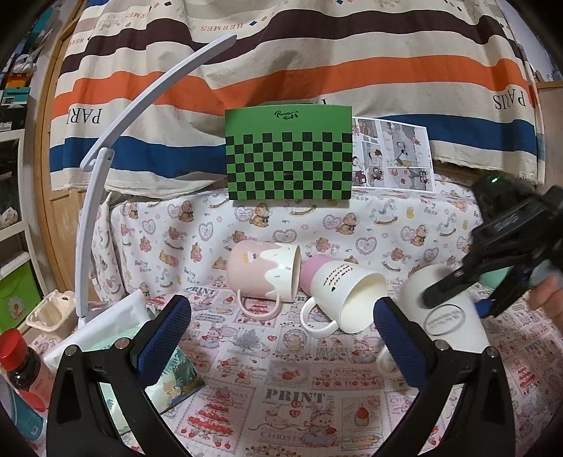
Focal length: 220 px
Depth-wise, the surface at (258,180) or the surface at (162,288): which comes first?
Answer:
In the comparison between the surface at (258,180) and the surface at (162,288), the closer to the camera is the surface at (258,180).
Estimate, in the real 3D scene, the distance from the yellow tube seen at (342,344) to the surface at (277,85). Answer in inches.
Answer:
I can't spot any yellow tube.
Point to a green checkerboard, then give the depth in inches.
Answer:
(288,158), 10.8 inches
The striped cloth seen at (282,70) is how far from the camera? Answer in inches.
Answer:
In camera coordinates, the striped cloth seen at (282,70) has a depth of 11.6 inches.
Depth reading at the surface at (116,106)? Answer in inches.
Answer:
Seen from the camera, the surface at (116,106) lies at a depth of 9.8 inches.
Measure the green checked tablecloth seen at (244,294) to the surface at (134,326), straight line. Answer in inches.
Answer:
I can't answer that: there isn't a green checked tablecloth in the photo.
